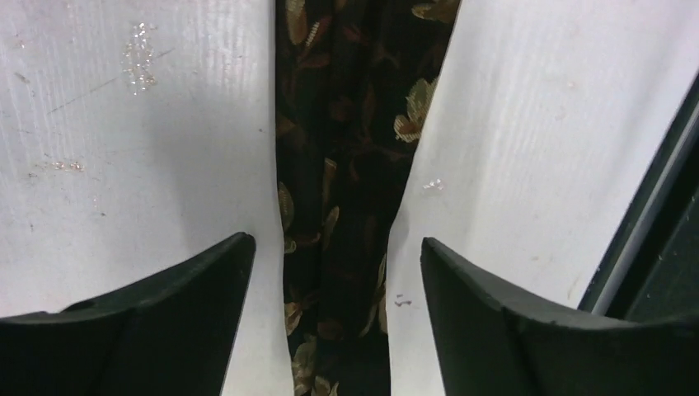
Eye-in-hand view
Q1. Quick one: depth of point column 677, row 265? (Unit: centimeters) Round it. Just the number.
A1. 20

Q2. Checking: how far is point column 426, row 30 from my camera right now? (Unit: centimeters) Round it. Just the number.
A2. 12

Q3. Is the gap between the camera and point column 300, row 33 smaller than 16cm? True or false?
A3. True.

